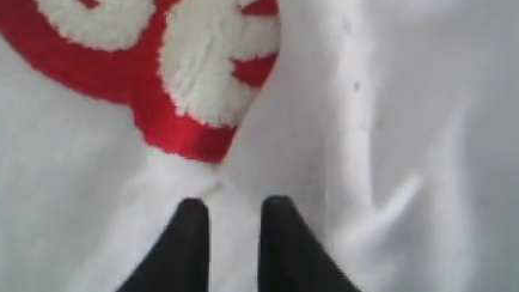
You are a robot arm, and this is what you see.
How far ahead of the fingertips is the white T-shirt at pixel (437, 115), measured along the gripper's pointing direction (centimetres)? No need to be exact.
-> 3 centimetres
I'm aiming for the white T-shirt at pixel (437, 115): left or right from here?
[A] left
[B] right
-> [B] right
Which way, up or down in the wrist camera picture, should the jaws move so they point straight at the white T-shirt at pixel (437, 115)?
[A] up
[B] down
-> [A] up
